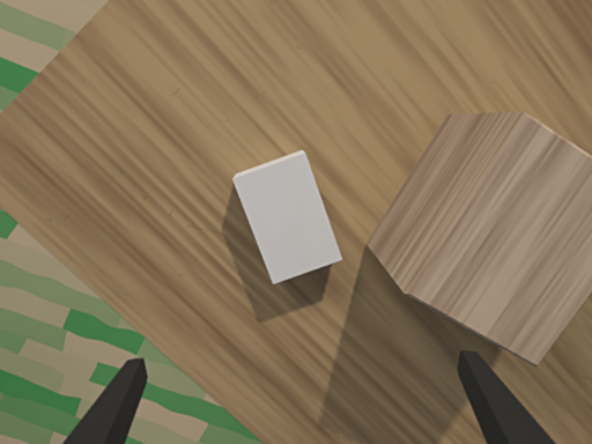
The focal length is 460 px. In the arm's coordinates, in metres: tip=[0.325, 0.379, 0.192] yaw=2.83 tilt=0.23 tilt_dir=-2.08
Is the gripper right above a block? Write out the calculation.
Block: pixel (287, 216)
Where the gripper would land: (287, 244)
Gap right in the image ≈ 0.000 m
Gap up in the image ≈ 0.013 m
Image right, in the arm's axes = (cos(yaw), sin(yaw)) = (cos(2.83), sin(2.83)) = (-0.952, 0.307)
Image up, in the arm's axes = (-sin(yaw), cos(yaw)) = (-0.307, -0.952)
Move = gap right · image right + gap up · image up = 0.000 · (-0.952, 0.307) + 0.013 · (-0.307, -0.952) = (-0.004, -0.012) m
Goal = tip + move = (0.325, 0.379) + (-0.004, -0.012) = (0.321, 0.367) m
Distance to move = √((-0.004)² + (-0.012)²) = 0.013 m
Lined up (within 0.02 m)? 0.013 < 0.02, so yes
